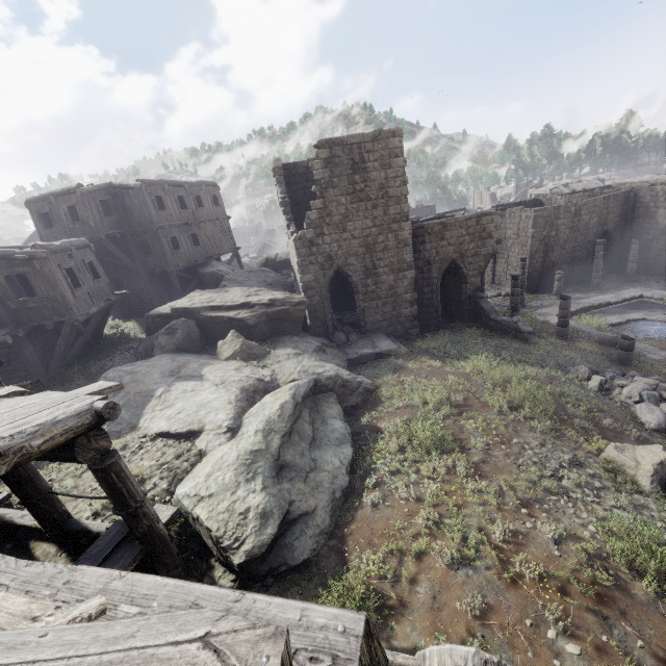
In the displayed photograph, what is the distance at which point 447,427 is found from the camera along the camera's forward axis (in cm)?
1009

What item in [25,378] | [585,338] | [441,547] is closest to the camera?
[441,547]

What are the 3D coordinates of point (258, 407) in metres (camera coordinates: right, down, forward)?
(-2.09, 2.09, 9.37)

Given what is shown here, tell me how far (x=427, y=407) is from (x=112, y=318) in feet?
79.9

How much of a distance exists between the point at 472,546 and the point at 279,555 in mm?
3685

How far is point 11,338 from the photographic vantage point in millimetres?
13352

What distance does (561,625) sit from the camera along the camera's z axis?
485 cm

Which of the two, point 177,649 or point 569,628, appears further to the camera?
point 569,628

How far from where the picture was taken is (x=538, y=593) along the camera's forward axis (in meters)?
5.28

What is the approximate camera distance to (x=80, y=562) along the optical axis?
539cm

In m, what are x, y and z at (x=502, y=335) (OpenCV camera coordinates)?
(9.26, 0.14, 18.23)

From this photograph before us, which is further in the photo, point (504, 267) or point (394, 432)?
point (504, 267)

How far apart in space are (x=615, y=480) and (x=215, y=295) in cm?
1657

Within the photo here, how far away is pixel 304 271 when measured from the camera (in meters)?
16.7

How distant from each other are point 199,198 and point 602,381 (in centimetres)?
2849

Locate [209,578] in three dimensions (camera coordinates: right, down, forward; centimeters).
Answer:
(-232, 461, 626)

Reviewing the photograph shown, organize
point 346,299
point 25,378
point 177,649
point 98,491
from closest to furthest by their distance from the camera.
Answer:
point 177,649
point 98,491
point 25,378
point 346,299

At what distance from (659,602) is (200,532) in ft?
25.8

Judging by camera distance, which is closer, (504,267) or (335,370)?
(335,370)

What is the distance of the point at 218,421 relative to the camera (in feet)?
28.9

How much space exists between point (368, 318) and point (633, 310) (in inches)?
752

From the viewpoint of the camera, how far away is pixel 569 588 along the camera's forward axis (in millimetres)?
5270

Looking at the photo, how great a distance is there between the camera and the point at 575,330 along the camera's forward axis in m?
20.1
